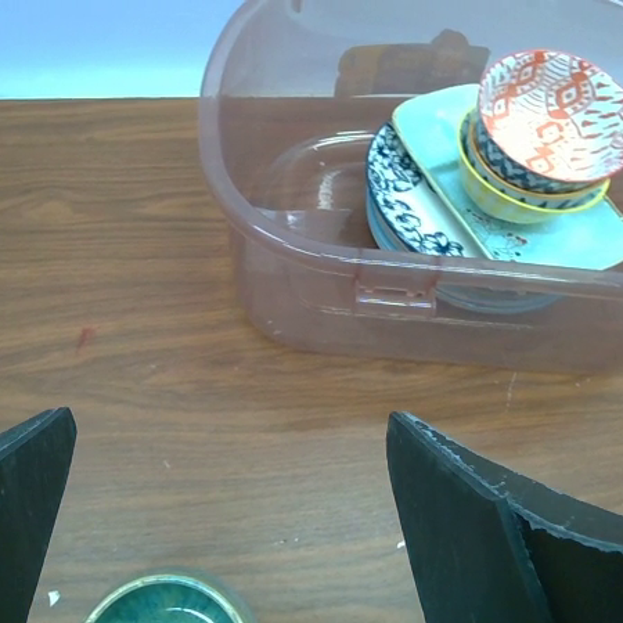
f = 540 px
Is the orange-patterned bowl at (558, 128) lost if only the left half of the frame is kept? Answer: yes
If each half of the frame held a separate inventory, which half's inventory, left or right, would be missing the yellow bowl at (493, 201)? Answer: left
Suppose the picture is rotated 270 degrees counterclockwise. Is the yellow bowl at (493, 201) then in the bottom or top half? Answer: bottom
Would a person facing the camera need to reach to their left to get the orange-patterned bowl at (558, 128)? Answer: yes
